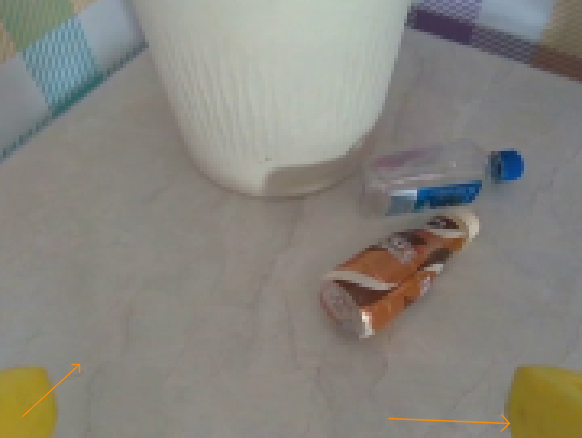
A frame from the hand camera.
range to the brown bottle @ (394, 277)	38.3 cm.
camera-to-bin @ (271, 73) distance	35.8 cm.
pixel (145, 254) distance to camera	46.6 cm.
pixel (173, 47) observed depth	36.8 cm.
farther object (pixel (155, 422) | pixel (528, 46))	Pixel (528, 46).
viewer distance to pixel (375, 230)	47.9 cm.
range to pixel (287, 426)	37.5 cm.
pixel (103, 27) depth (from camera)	61.4 cm.
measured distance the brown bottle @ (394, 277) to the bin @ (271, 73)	18.3 cm.
